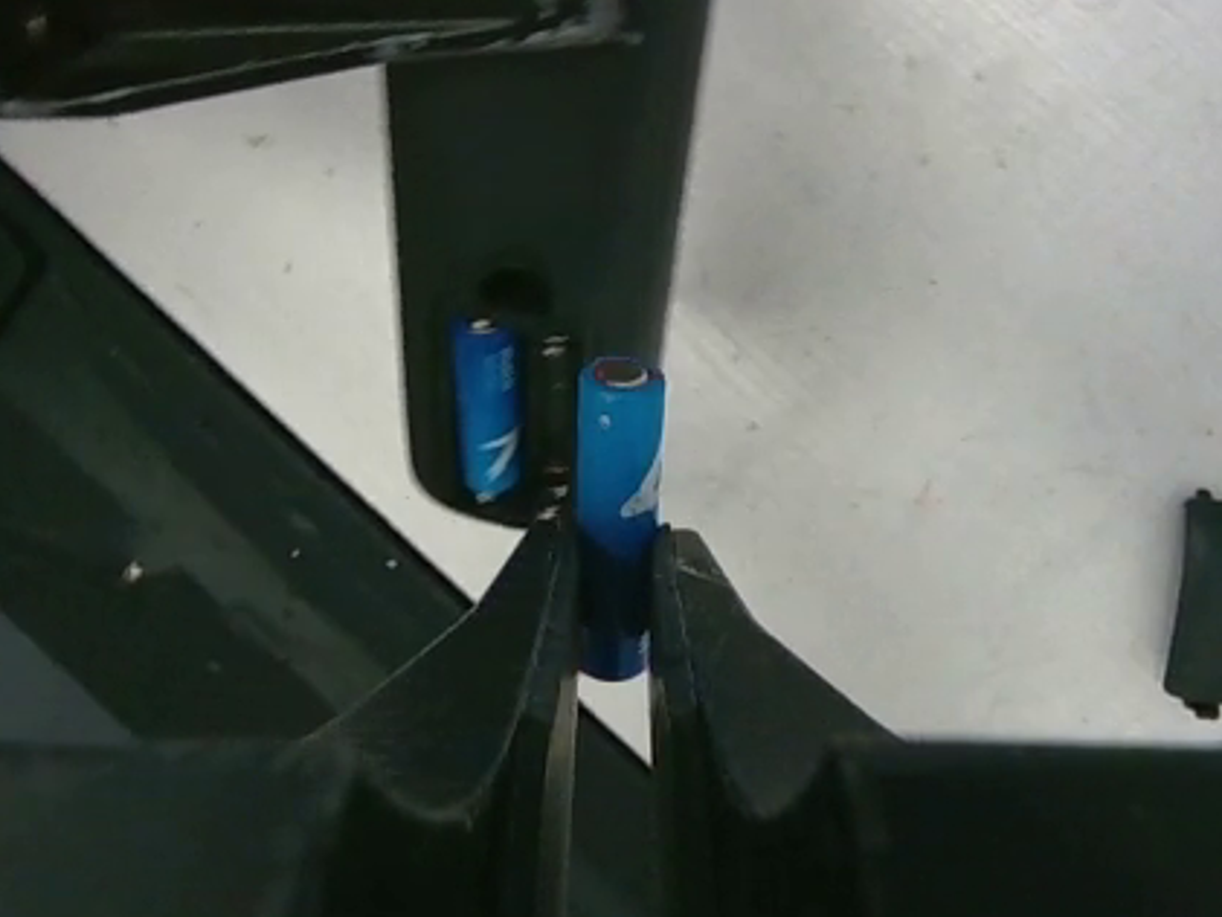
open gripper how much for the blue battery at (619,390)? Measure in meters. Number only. 0.010
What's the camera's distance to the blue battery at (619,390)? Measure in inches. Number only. 5.1
